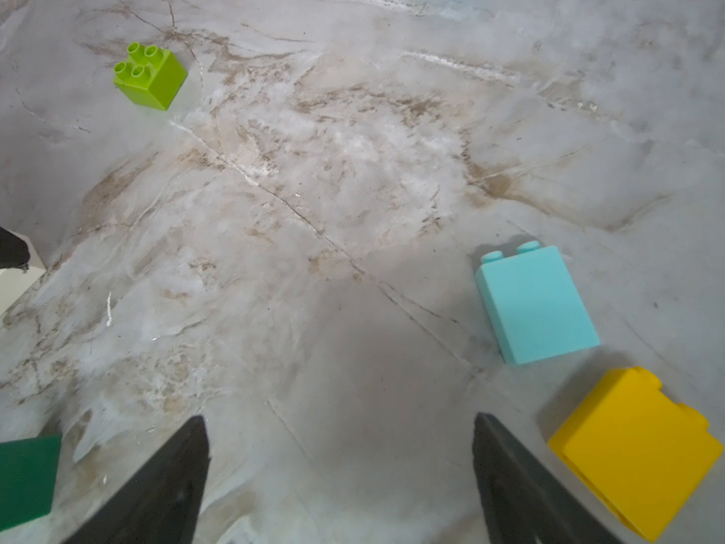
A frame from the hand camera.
[request] In the camera on the hand, the yellow brick at pixel [636, 449] is how much up or down from the gripper center line? Answer in a sentence.
[reply] Looking through the wrist camera, the vertical separation between the gripper's forward line and the yellow brick at pixel [636, 449] is 21 millimetres down.
[request] Give the straight-line distance between the light blue brick at pixel [538, 304] and the tool tip. Reply in plain English.
[reply] Distance from the fingertips to the light blue brick at pixel [538, 304]: 90 millimetres.
[request] Depth reading at the yellow brick at pixel [636, 449]? Answer in a sentence.
[reply] Along the camera's viewing axis, the yellow brick at pixel [636, 449] is 113 millimetres out.
[request] Does the yellow brick at pixel [636, 449] appear on the left or right relative to the tool tip? Answer in a sentence.
[reply] With respect to the fingers, the yellow brick at pixel [636, 449] is located on the right.
